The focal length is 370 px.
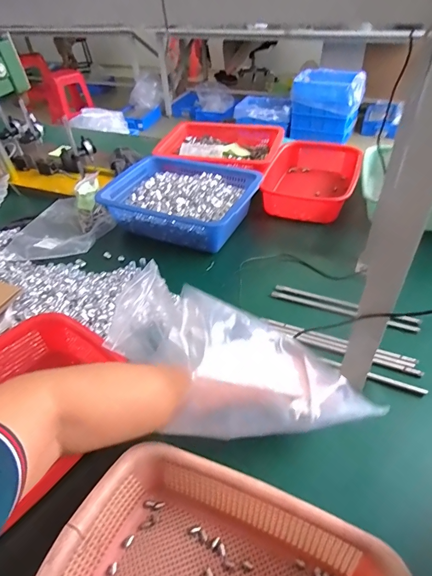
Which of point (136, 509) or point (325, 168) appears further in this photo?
point (325, 168)

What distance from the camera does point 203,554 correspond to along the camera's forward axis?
1.255 ft

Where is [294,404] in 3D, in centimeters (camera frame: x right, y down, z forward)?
(8.4, 12.5, 39.9)

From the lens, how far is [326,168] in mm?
1005

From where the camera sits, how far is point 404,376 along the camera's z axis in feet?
1.74

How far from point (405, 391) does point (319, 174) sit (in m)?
0.67

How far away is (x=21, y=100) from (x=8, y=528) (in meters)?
0.95

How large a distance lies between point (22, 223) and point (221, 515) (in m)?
0.77

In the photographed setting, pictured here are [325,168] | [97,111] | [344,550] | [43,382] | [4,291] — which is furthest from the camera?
[97,111]

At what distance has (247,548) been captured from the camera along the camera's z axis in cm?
38.5

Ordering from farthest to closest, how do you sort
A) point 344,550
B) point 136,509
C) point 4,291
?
point 4,291
point 136,509
point 344,550

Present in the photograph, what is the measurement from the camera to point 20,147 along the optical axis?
41.98 inches

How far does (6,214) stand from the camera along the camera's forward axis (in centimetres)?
99.3

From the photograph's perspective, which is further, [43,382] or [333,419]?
[333,419]

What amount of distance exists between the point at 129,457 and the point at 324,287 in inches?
18.51

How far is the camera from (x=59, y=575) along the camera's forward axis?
32.7cm

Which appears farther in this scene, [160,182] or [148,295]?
[160,182]

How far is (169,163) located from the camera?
0.92m

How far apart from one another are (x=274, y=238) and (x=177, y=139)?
440 millimetres

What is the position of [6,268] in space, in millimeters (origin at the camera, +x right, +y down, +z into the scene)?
(-416, -39, 741)

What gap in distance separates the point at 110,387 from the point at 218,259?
451 mm

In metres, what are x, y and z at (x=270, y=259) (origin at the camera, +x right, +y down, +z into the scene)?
(0.107, -0.056, 0.732)

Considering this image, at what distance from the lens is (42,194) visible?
1.04 metres
